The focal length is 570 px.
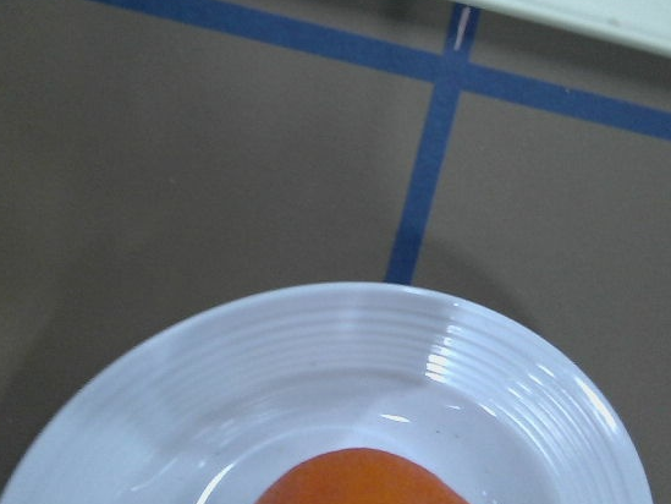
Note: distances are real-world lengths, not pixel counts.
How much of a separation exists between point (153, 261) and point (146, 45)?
0.070 metres

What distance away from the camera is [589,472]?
0.611ft

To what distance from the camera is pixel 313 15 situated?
0.612 feet

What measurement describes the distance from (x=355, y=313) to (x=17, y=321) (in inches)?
4.44

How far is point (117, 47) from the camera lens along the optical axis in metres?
0.180

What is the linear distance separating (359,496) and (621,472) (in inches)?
3.56

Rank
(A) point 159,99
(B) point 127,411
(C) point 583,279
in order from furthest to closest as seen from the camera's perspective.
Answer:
(C) point 583,279 → (A) point 159,99 → (B) point 127,411

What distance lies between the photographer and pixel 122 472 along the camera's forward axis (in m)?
0.170

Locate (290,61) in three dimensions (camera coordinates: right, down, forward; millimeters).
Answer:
(-15, -63, 188)

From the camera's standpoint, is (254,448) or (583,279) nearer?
(254,448)

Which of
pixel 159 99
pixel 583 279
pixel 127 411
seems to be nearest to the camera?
pixel 127 411

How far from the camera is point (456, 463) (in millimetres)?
196

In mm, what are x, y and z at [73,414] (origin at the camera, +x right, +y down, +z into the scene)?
(-73, 45, 157)

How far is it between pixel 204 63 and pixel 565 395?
156 millimetres

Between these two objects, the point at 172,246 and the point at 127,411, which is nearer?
the point at 127,411

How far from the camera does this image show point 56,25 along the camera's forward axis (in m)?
0.176

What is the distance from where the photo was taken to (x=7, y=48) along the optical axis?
17.5 centimetres

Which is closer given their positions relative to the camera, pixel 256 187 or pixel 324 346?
pixel 324 346

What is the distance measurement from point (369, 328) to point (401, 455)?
55mm

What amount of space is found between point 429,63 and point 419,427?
0.123 metres

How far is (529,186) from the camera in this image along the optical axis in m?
0.205

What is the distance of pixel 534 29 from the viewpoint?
0.647 ft

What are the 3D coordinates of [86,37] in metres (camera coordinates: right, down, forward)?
(-0.080, -0.068, 0.178)
